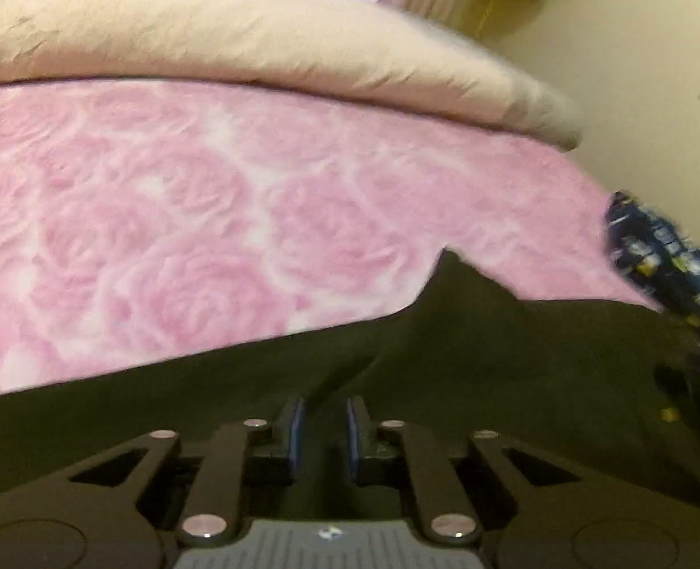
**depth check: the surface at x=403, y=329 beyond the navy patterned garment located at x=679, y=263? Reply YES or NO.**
NO

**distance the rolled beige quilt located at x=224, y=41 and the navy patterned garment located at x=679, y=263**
approximately 0.693 metres

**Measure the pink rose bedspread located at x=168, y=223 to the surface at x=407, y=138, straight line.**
approximately 0.384 metres

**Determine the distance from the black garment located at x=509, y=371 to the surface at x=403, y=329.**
approximately 0.068 metres

